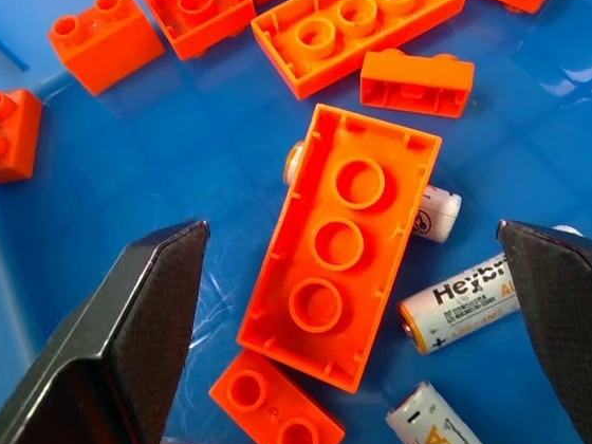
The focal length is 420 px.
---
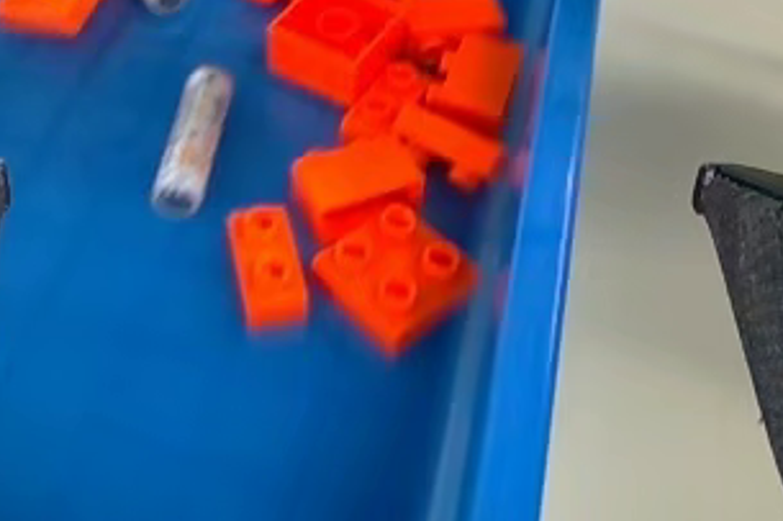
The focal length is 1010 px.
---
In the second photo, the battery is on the left.
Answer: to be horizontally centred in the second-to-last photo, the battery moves left.
